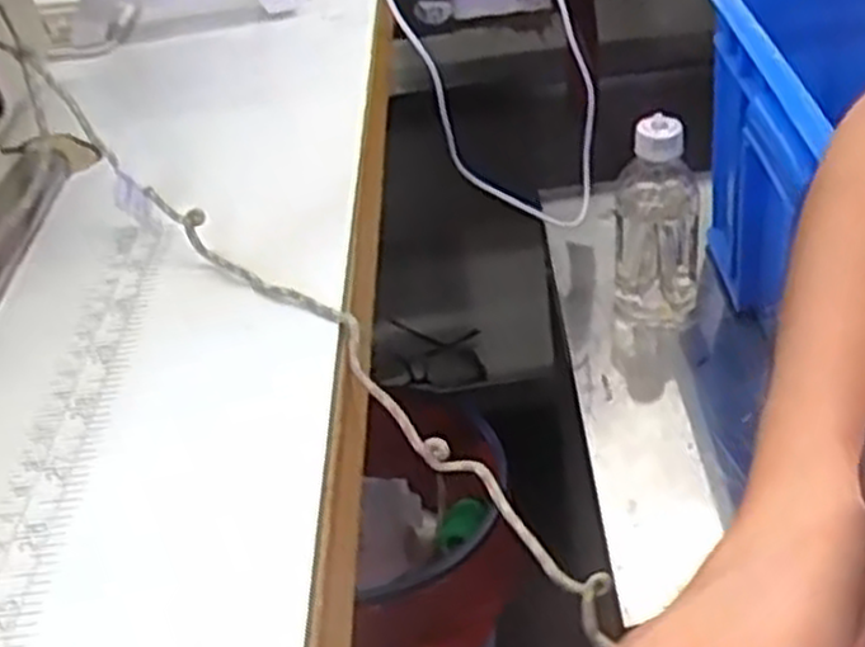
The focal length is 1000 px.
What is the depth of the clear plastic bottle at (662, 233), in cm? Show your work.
Opposite edges: (658, 112), (657, 328)
Actual span ≈ 15.4 cm
Apparent span = √((658 - 657)² + (328 - 112)²) = 216 px
Depth = focal length · actual span / apparent span = 1000 · 15.4 / 216 = 71.3 cm
